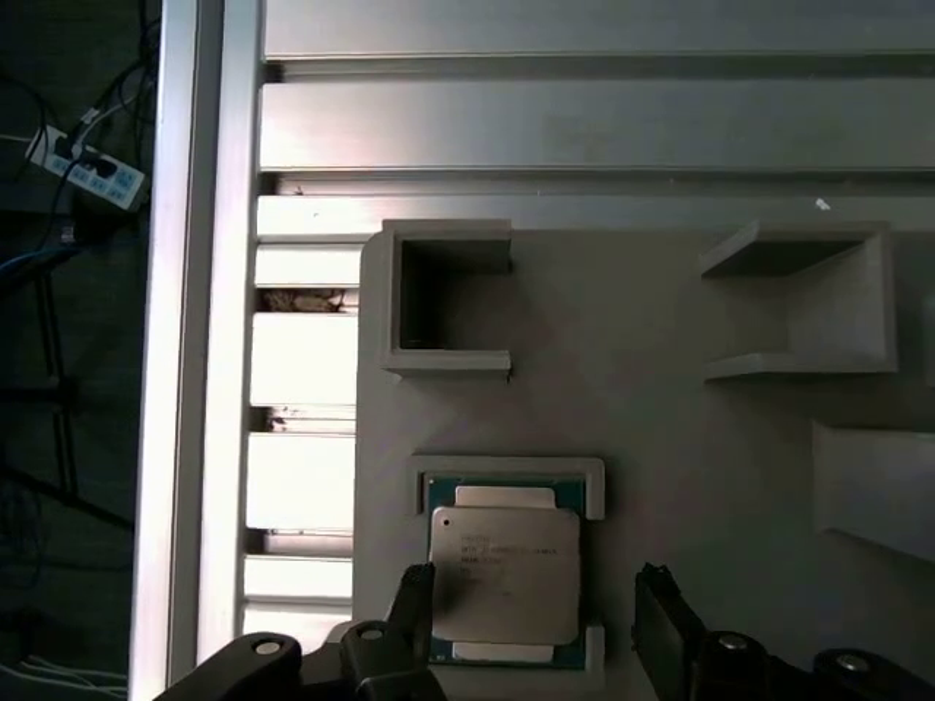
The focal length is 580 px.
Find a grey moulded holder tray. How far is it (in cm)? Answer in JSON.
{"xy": [836, 269], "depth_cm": 15.5}
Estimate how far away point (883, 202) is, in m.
0.185
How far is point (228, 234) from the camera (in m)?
0.197
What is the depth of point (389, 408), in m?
0.186
